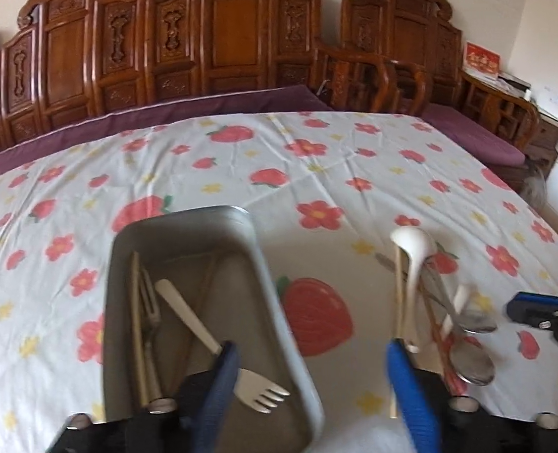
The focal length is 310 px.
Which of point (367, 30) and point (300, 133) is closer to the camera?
point (300, 133)

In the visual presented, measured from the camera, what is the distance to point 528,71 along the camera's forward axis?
49.13 inches

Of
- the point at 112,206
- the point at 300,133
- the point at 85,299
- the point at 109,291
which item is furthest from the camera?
the point at 300,133

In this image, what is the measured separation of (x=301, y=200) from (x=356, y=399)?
0.797 feet

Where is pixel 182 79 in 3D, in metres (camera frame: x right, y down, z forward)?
(-0.389, -0.589, 1.069)

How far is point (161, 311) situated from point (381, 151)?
43.8 cm

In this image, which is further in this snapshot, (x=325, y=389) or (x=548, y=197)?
(x=548, y=197)

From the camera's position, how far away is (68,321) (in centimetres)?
22.7

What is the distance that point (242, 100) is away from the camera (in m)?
1.025

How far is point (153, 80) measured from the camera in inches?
40.72

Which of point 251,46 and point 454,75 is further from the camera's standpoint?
point 454,75

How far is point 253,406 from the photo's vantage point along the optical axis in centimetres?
17.7

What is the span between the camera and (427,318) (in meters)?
0.245

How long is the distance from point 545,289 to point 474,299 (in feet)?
0.454

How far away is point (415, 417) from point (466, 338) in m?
0.209

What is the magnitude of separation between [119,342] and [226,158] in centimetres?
32.7

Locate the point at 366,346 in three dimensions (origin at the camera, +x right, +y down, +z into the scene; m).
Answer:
(0.070, 0.096, 0.224)

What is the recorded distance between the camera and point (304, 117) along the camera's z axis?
2.007 ft

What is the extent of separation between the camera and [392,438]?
0.163m

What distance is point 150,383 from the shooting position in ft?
0.596

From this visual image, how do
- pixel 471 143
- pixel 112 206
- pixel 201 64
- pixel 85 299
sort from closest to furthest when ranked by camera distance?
pixel 85 299 → pixel 112 206 → pixel 471 143 → pixel 201 64

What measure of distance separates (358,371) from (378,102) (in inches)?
29.35

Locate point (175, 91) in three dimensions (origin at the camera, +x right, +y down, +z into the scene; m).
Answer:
(-0.419, -0.544, 1.086)
